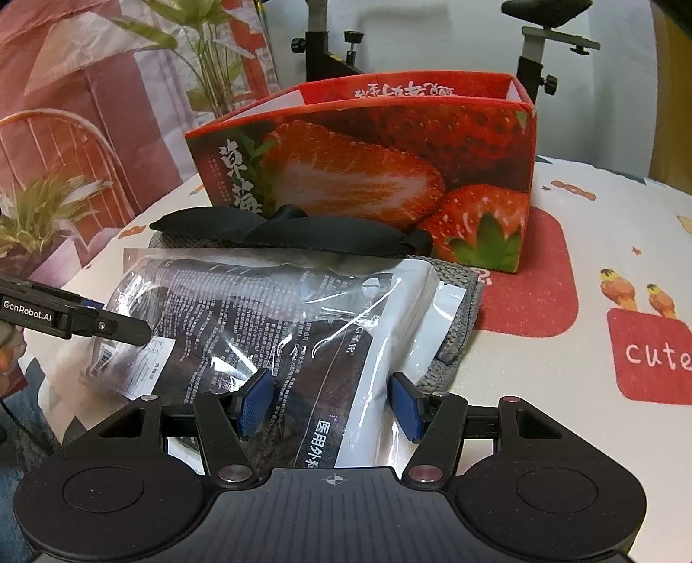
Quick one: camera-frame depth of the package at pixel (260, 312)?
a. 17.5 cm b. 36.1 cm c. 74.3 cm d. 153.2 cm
a. 17.5 cm
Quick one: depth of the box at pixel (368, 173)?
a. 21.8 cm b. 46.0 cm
a. 21.8 cm
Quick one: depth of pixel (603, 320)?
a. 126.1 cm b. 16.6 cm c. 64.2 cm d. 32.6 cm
b. 16.6 cm
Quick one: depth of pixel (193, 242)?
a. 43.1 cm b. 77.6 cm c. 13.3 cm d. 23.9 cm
d. 23.9 cm
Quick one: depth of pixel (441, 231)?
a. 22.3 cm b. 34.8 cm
a. 22.3 cm
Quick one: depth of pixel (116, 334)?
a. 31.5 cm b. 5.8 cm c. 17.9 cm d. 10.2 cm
c. 17.9 cm
